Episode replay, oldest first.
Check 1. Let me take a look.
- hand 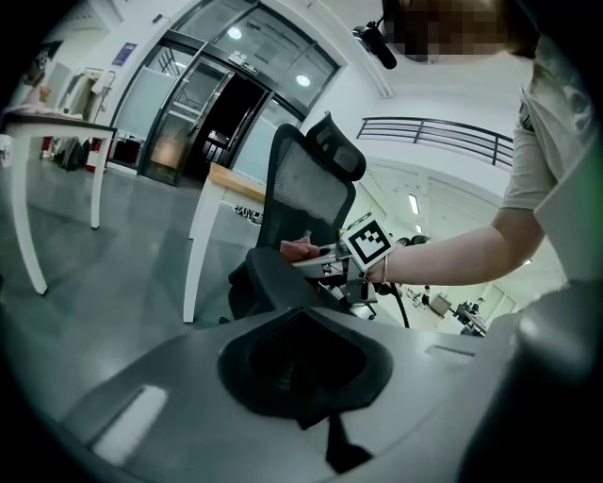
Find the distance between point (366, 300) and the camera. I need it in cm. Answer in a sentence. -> In camera coordinates, point (366, 300) has a depth of 24.3 centimetres.
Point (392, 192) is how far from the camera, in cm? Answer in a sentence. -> In this image, the depth of point (392, 192) is roughly 418.1 centimetres.
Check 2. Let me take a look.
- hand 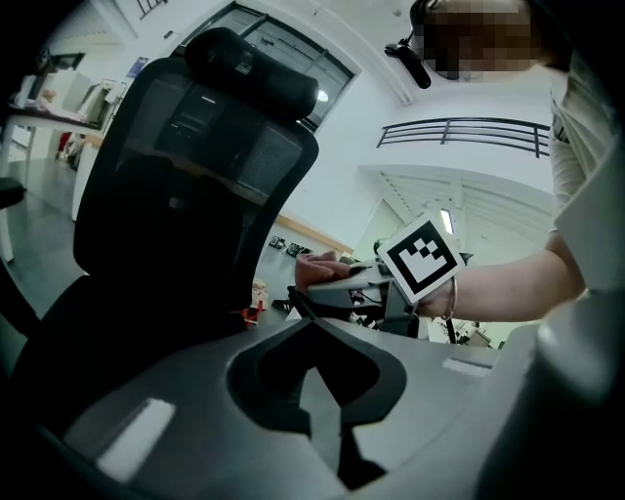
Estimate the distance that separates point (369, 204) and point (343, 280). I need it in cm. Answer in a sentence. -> The vector from point (369, 204) to point (343, 280) has a length of 381.4 centimetres.
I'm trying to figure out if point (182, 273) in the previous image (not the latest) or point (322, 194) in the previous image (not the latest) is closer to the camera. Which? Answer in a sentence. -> Of point (182, 273) in the previous image (not the latest) and point (322, 194) in the previous image (not the latest), the camera is closer to point (322, 194) in the previous image (not the latest).
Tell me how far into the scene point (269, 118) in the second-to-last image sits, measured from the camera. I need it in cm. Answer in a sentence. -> Seen from the camera, point (269, 118) in the second-to-last image lies at a depth of 232.9 centimetres.
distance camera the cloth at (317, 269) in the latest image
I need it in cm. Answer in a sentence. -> Relative to the camera, the cloth at (317, 269) in the latest image sits at a depth of 20.3 centimetres.
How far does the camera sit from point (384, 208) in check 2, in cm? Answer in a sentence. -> Point (384, 208) in check 2 is at a depth of 395.4 centimetres.
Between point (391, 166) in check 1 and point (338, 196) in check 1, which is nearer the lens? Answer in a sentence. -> Depth-wise, of point (338, 196) in check 1 and point (391, 166) in check 1, the nearer is point (338, 196) in check 1.
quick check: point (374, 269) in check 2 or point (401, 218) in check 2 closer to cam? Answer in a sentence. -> Looking at point (374, 269) in check 2 and point (401, 218) in check 2, what sits nearer the lens is point (374, 269) in check 2.
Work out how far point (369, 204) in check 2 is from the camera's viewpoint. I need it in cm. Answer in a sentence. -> The image puts point (369, 204) in check 2 at a depth of 353.8 centimetres.
